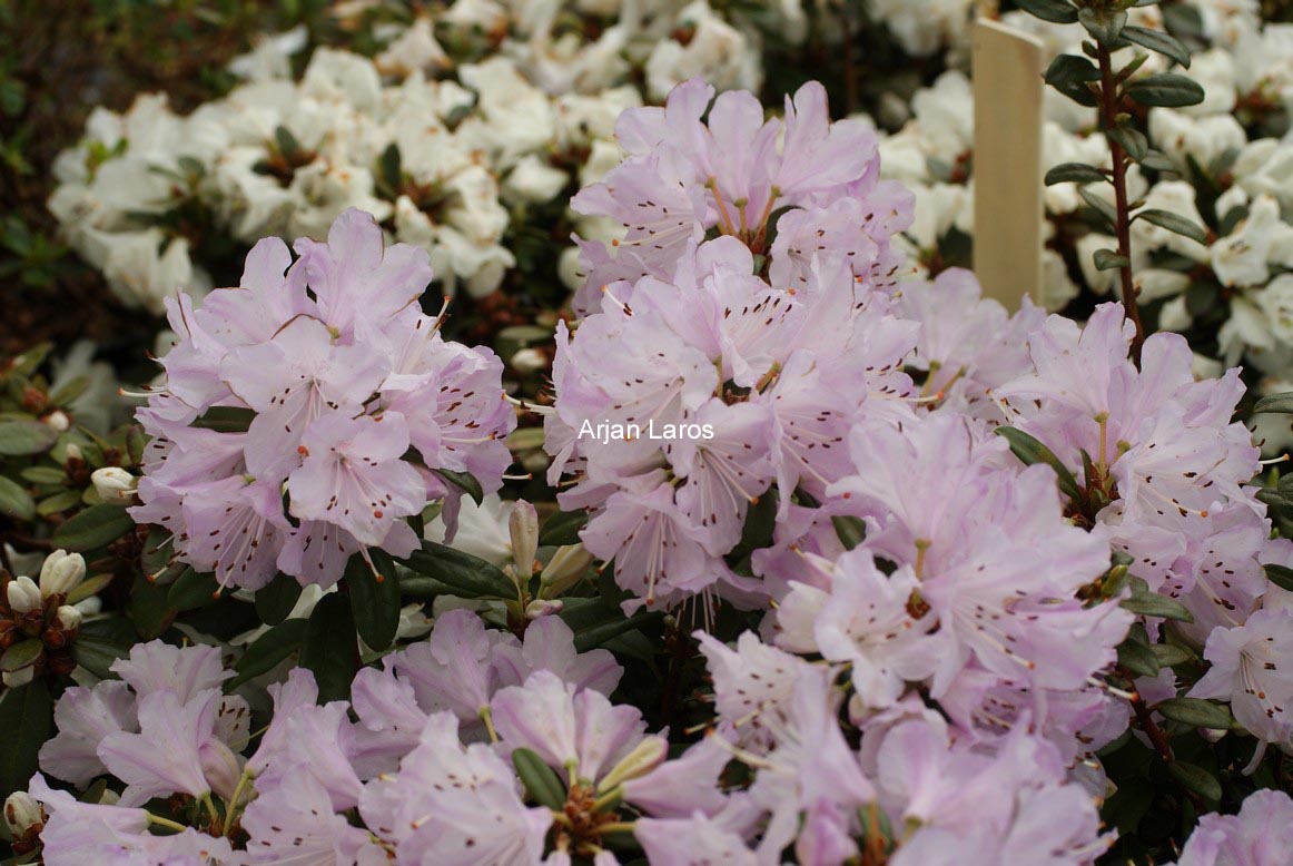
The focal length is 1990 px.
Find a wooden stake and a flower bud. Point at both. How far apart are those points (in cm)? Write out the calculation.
Wooden stake: pixel (1007, 163), depth ≈ 75.1 cm
Flower bud: pixel (524, 538), depth ≈ 60.7 cm
Difference in the image plane ≈ 21.9 cm
Depth difference = 75.1 - 60.7 = 14.4 cm
Total distance = sqrt(difference in the image plane^2 + depth difference^2) = sqrt(21.9^2 + 14.4^2) = 26.2 cm
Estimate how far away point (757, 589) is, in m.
0.546
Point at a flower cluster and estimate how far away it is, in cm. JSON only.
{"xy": [314, 413], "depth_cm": 54.8}
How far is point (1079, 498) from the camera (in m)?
0.581
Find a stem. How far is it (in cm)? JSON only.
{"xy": [1119, 195], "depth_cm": 68.7}
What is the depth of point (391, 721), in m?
0.549
